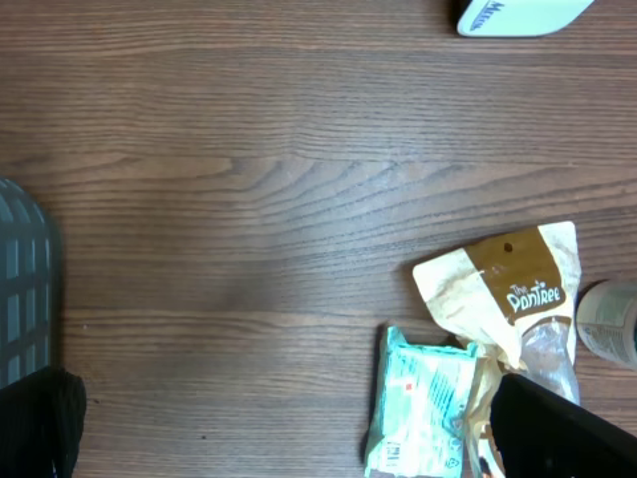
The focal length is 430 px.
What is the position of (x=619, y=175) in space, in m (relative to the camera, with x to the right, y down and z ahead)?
(0.249, -0.053, 0.377)

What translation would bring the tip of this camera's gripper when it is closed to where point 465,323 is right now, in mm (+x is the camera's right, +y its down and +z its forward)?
(112, 26, 218)

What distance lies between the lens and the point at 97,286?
330 mm

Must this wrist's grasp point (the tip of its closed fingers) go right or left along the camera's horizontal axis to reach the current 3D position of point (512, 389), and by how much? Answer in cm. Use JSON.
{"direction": "right", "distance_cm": 4.8}

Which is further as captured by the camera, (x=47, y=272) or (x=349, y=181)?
(x=349, y=181)

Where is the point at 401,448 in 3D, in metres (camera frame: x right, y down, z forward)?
(0.064, 0.163, 0.340)

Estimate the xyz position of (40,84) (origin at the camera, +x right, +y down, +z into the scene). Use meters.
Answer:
(-0.220, -0.122, 0.321)

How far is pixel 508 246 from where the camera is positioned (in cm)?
34.3

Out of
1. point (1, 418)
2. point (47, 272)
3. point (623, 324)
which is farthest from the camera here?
point (623, 324)

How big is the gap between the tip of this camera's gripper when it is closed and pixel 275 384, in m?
0.268

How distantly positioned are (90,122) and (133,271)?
123 millimetres

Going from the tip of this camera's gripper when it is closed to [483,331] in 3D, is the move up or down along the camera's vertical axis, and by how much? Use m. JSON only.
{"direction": "down", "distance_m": 0.031}

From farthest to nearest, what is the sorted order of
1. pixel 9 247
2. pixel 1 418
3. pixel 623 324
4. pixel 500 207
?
pixel 500 207
pixel 623 324
pixel 9 247
pixel 1 418

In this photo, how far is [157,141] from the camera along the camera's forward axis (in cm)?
33.3

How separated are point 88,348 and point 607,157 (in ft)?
1.488

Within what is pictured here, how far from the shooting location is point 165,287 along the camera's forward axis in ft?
1.103

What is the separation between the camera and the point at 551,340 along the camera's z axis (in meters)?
0.339

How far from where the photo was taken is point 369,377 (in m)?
0.357

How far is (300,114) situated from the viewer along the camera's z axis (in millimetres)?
346

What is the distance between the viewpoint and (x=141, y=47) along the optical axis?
33.0 cm

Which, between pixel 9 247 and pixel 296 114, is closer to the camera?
pixel 9 247

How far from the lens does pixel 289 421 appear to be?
351 mm

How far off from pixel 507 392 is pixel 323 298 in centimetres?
26.1

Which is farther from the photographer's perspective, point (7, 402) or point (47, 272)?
point (47, 272)

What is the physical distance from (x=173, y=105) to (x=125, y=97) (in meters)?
0.038

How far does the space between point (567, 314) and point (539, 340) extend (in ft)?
0.103

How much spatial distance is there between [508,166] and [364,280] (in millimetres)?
152
